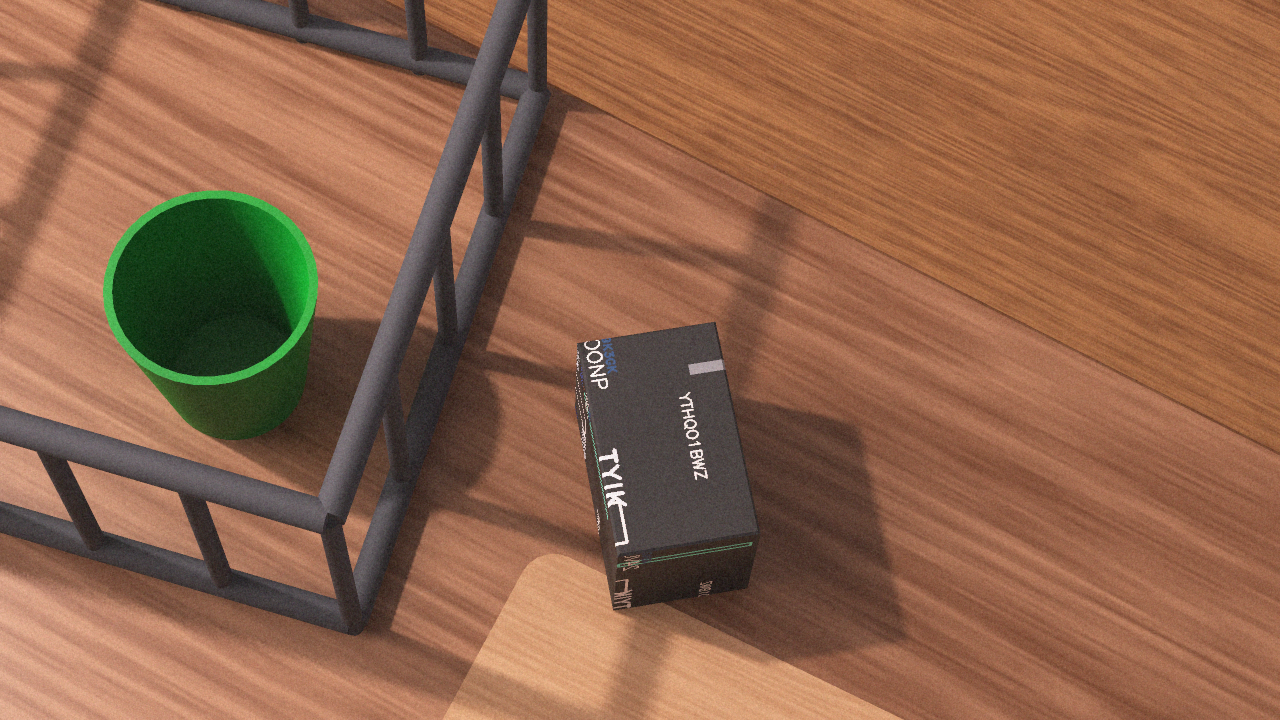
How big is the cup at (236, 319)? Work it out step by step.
Actual size: about 8.6 cm
Endpoints: (146, 213), (301, 395)
Apparent size = sqrt((301 - 146)^2 + (395 - 213)^2) = 239 px
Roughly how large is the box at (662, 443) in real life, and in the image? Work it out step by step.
Actual size: about 9.4 cm
Endpoints: (642, 333), (691, 597)
Apparent size = sqrt((691 - 642)^2 + (597 - 333)^2) = 269 px
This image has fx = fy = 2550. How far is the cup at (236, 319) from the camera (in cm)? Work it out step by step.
Depth = focal length * actual size / apparent size = 2550 * 8.6 / 239 = 91.8 cm
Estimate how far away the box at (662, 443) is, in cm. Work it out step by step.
Depth = focal length * actual size / apparent size = 2550 * 9.4 / 269 = 89.1 cm
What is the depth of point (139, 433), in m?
0.902
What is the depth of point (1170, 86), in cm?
180.2
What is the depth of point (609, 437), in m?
0.842
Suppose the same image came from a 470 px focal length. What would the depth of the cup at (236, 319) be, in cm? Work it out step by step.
Depth = focal length * actual size / apparent size = 470 * 8.6 / 239 = 16.9 cm
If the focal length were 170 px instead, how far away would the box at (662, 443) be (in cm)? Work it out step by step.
Depth = focal length * actual size / apparent size = 170 * 9.4 / 269 = 5.9 cm
